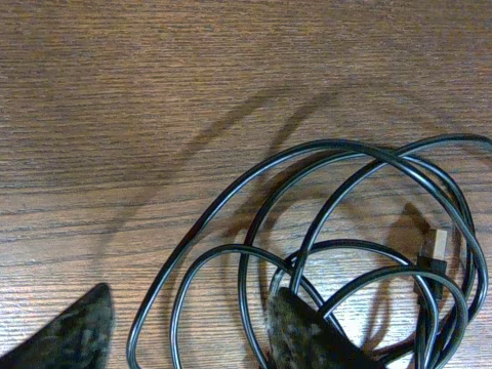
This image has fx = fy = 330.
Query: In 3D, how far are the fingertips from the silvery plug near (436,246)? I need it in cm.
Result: Distance is 10.7 cm.
